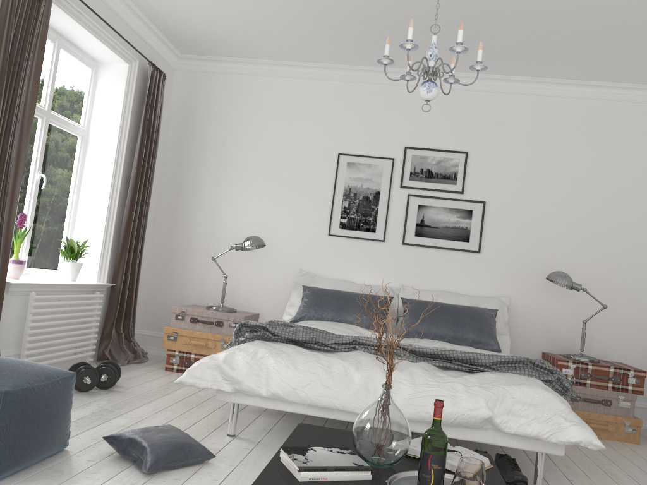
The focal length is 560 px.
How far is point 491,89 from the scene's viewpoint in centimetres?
528

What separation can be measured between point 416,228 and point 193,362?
7.71ft

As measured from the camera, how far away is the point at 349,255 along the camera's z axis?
537cm

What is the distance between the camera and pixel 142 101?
5184 millimetres

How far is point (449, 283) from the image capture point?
205 inches

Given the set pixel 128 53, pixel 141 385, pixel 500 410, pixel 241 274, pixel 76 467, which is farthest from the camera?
pixel 241 274

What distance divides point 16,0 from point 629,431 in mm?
5136

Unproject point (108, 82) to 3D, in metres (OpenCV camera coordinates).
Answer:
(-1.90, -1.42, 4.96)

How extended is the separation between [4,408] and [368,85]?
4.29 m

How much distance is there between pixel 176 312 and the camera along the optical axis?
482cm

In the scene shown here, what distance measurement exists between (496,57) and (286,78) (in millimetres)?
2016

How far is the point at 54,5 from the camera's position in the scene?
3918 millimetres

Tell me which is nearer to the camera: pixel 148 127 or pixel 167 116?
pixel 148 127

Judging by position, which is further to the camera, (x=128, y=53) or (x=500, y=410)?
(x=128, y=53)

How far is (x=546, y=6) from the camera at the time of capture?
3.92m

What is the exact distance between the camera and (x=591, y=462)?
3563 millimetres

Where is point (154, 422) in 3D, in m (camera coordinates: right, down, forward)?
(-0.98, 1.05, 3.25)

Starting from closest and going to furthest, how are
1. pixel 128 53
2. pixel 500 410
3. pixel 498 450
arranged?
pixel 500 410, pixel 498 450, pixel 128 53

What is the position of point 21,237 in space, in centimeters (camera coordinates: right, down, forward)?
(-214, -4, 397)

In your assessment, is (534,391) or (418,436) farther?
(418,436)

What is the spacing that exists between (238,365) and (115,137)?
278 cm

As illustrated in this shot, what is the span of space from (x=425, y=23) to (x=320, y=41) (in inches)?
40.0

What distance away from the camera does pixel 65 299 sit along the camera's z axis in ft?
14.3
